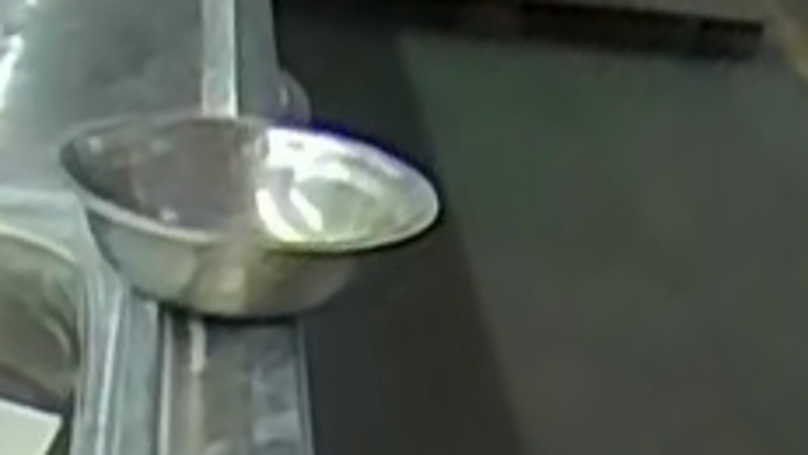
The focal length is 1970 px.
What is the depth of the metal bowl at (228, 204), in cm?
87.8
